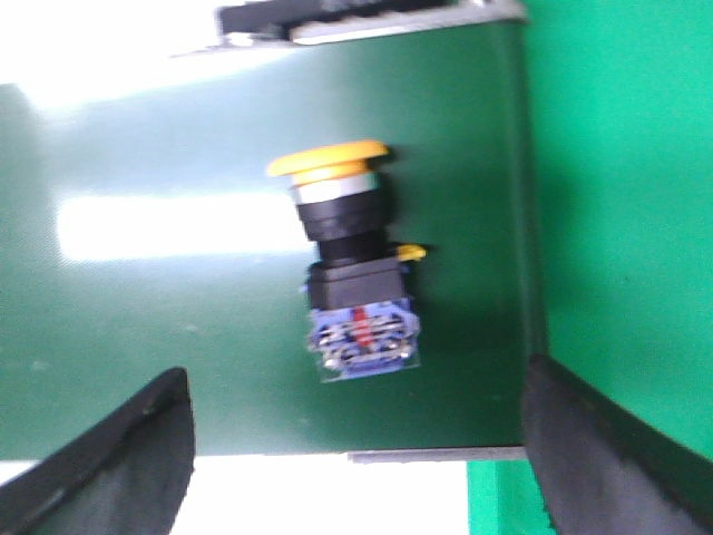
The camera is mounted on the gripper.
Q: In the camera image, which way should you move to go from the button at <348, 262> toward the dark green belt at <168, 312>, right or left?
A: left
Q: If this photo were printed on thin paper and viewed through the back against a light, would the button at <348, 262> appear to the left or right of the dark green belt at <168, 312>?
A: left
